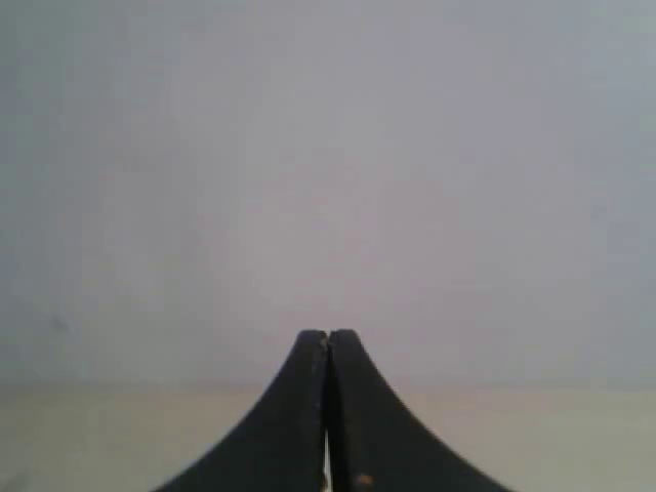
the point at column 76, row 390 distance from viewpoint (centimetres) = 60.6
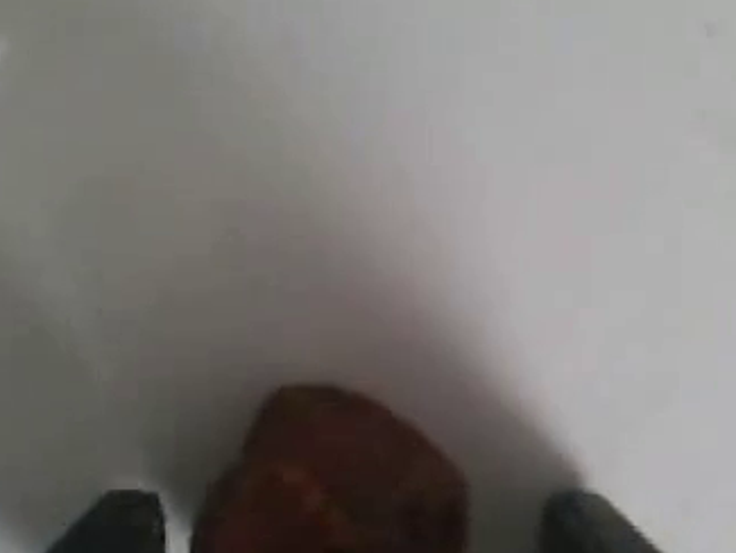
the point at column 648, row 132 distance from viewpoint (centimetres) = 11.5
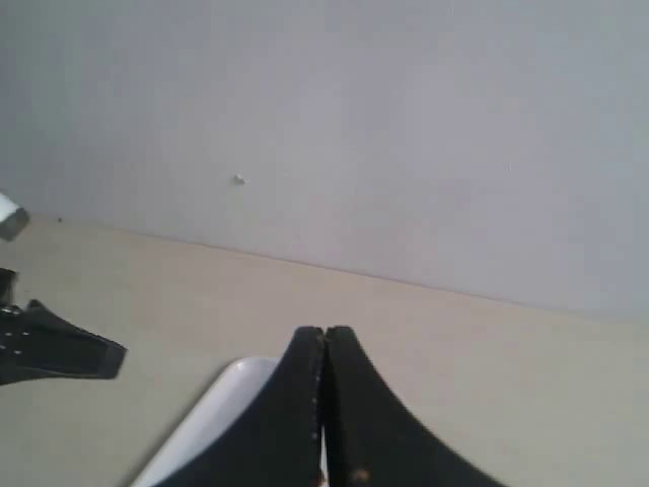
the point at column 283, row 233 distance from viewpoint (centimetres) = 74.9
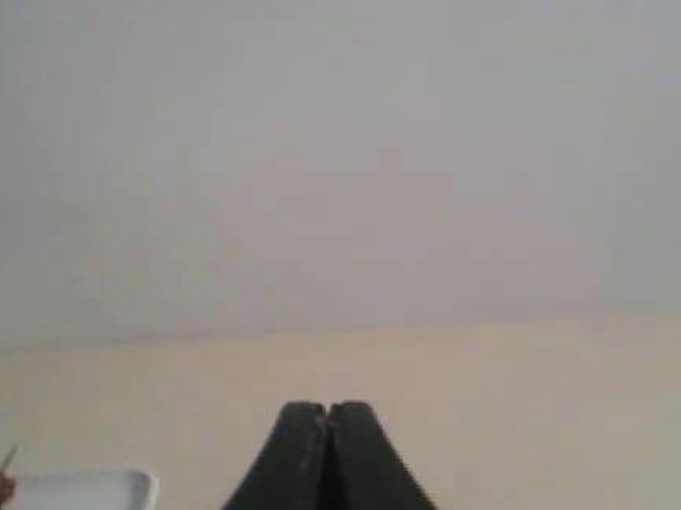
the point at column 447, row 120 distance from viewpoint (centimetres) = 66.7
